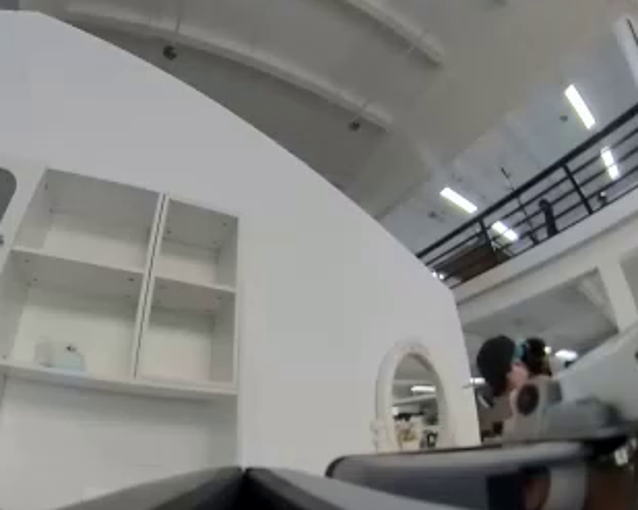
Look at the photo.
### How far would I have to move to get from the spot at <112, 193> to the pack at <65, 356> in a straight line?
~58 cm

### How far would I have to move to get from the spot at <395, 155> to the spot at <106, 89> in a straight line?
~519 cm

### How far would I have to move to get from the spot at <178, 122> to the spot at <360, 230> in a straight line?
~121 cm

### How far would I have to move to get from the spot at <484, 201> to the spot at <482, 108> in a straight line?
~196 cm

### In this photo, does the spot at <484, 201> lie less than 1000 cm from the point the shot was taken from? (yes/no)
yes

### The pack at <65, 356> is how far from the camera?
~58 cm

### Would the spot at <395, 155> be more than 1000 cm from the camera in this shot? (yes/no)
no

